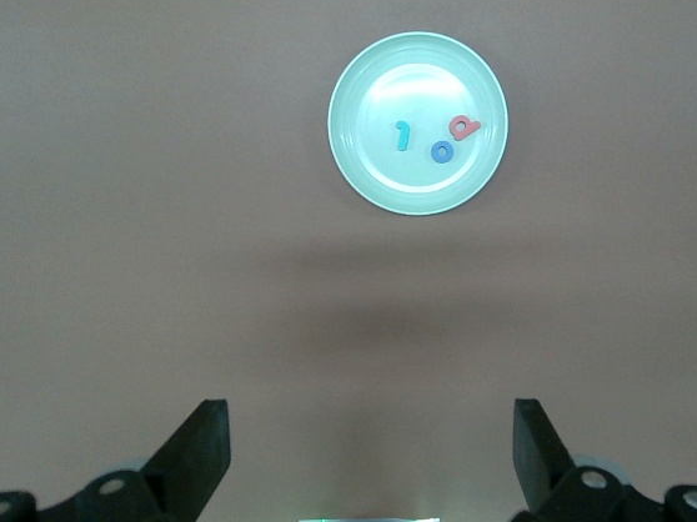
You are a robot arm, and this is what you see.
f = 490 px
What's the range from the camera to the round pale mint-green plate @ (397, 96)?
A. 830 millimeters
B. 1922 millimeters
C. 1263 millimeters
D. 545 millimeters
D.
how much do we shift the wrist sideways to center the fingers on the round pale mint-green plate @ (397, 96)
right 3 millimeters
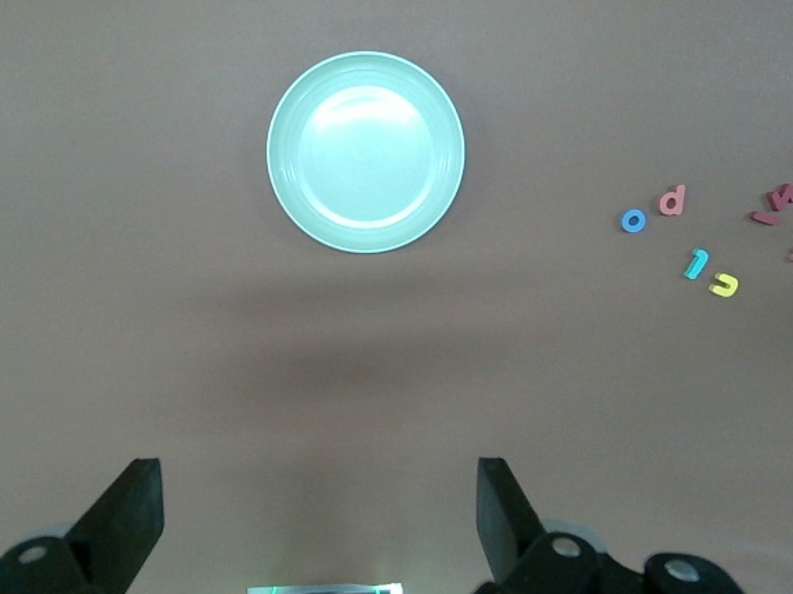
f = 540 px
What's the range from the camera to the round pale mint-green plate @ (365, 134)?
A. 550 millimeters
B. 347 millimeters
A.
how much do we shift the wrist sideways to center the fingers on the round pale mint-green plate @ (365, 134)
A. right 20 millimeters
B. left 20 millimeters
A.
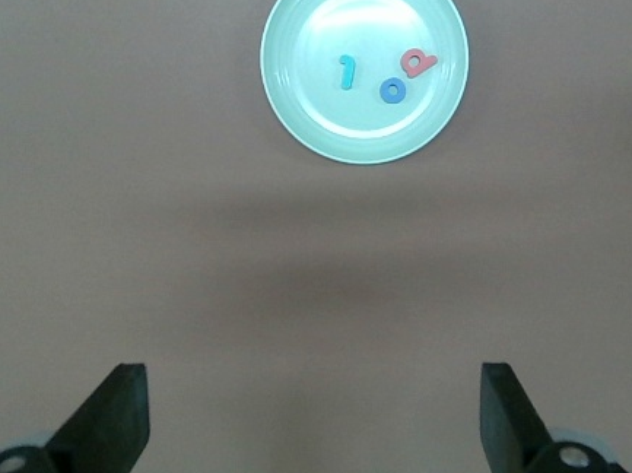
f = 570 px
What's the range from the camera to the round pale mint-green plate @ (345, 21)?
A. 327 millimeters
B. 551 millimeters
B.
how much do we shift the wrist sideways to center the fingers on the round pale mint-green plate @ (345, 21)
right 3 millimeters
